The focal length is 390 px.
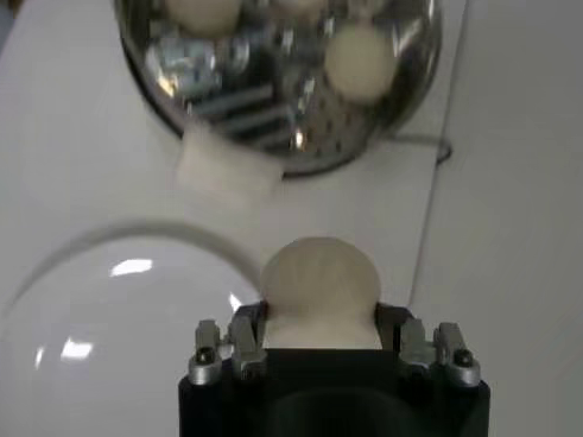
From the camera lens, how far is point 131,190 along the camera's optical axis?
1.584ft

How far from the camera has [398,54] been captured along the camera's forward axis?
1.241 feet

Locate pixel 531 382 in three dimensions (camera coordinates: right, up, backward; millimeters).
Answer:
(375, -257, -592)

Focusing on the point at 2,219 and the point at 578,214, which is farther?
the point at 578,214

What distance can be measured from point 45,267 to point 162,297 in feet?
0.437

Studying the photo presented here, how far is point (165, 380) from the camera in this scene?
465 millimetres

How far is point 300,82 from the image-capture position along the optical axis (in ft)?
1.308

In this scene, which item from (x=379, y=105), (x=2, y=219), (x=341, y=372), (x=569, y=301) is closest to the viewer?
(x=341, y=372)

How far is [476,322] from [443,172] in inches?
9.25

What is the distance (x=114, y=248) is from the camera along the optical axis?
45.2 cm

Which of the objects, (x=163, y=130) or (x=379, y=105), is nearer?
(x=379, y=105)

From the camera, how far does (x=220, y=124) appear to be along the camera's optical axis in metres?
0.374

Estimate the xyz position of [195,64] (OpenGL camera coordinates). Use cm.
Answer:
(-9.2, 14.8, -37.5)

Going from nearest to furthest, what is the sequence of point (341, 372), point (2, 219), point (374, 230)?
1. point (341, 372)
2. point (2, 219)
3. point (374, 230)

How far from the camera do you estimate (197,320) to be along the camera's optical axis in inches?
18.89

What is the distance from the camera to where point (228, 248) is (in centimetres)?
50.5

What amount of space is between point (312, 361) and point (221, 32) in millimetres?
339

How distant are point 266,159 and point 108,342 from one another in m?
0.301

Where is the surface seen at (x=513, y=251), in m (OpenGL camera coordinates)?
(0.359, -0.052, -0.614)

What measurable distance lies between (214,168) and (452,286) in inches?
16.90

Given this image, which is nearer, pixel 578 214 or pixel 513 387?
pixel 513 387

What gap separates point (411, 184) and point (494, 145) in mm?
172

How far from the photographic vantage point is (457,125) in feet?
2.016
